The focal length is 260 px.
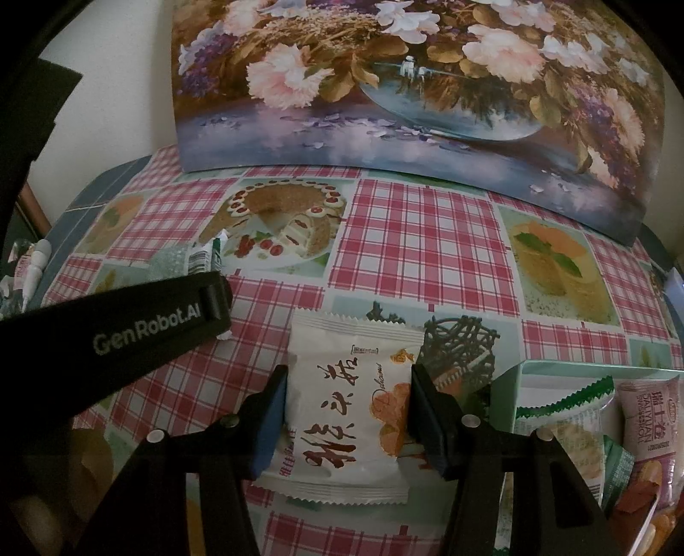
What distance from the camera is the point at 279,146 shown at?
22.4cm

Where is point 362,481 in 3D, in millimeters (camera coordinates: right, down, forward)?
(6, 71, 86)

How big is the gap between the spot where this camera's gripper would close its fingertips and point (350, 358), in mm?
22

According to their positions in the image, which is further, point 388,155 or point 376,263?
point 388,155

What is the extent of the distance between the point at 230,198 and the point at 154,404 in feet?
0.598

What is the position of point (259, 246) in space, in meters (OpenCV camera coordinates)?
(-0.061, -0.038, 0.174)

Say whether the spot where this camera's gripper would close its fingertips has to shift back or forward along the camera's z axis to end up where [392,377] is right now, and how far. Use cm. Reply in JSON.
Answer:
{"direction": "back", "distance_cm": 2.5}

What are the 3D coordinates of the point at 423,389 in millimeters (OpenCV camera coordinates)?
(29, 34, 93)

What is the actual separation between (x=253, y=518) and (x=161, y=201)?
305 mm

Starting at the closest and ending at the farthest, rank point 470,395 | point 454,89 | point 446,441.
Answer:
point 446,441 → point 470,395 → point 454,89

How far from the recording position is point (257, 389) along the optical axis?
122 mm

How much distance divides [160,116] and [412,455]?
1.827 ft

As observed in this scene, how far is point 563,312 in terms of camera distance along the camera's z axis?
0.138 meters

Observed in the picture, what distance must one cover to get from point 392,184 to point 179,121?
0.262 m

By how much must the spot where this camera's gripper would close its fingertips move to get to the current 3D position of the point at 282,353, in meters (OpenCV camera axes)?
(-0.035, -0.009, 0.003)

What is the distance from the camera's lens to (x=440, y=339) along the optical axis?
0.134 m

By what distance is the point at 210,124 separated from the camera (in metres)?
0.212

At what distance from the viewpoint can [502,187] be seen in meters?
0.202

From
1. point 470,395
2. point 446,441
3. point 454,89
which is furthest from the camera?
point 454,89

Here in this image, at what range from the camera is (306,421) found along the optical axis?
96 millimetres

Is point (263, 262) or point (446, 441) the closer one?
point (446, 441)

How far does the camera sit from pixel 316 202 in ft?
0.654

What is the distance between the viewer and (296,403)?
101 mm

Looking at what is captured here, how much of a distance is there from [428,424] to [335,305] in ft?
0.280

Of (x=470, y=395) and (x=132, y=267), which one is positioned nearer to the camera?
(x=470, y=395)

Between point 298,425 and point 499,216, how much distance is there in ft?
0.710

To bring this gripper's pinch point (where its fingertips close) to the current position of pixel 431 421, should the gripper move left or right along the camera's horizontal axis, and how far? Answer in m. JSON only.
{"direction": "right", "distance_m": 0.027}
